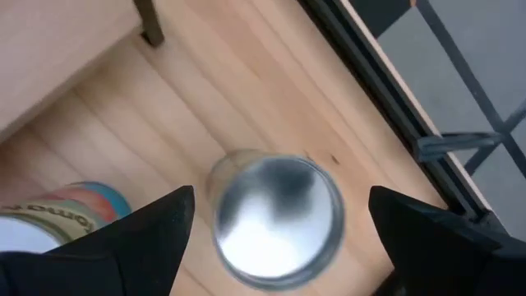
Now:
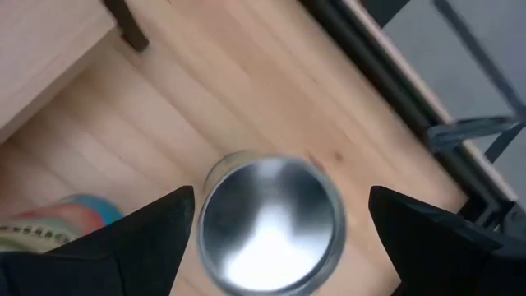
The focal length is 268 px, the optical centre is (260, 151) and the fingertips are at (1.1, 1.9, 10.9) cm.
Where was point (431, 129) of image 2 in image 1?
[420, 140]
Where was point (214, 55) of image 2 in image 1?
[224, 55]
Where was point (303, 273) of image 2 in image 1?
[303, 262]
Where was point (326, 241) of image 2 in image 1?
[324, 234]
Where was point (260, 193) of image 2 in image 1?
[267, 189]
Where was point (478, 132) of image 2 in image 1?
[461, 146]
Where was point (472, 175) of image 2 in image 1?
[453, 185]
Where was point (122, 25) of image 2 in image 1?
[146, 22]
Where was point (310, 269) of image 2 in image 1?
[308, 258]
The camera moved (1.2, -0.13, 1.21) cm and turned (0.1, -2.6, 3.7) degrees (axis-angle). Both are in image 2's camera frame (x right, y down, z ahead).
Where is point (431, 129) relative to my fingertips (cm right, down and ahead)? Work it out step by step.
Match in image 1: (420, 140)
Lens distortion: small
Without the rotation = (420, 140) rotated by (-0.1, 2.6, -3.7) degrees = (436, 129)
Disparity in x = 436 - 431 = 5 px, too small to triangulate
Depth by eye ≈ 21.6 cm
Right of the camera ≈ 14.0 cm
Down from the camera ≈ -1.8 cm
Offset = (right, down, depth) - fingertips = (14.0, -1.8, 21.6) - (1.1, 1.9, 10.9) = (12.9, -3.7, 10.7) cm
Would closing now pinch that exact spot? no
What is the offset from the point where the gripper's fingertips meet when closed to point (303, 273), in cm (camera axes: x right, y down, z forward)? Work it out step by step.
Match in image 1: (303, 262)
Lens distortion: small
Without the rotation = (303, 262) rotated by (-0.1, 2.6, -3.7) degrees = (323, 260)
Disparity in x = 323 - 303 = 20 px
Pixels from centre = 323 - 260 = 63 px
Depth = (focal length × move right - pixels from centre × move ahead) / disparity = (268 × 1.2 - 63 × 1.21) / 20 = (321.6 - 76.23) / 20 = 245.37 / 20 = 12.3 cm
Right of the camera = (x - centre x) × depth / focal length = (303 - 260) × 12.3 / 268 = 2.0 cm
Down from the camera = (y - centre y) × depth / focal length = (273 - 151) × 12.3 / 268 = 5.6 cm
Offset = (right, down, depth) - fingertips = (2.0, 5.6, 12.3) - (1.1, 1.9, 10.9) = (0.9, 3.7, 1.4) cm
Would closing now pinch that exact spot? no
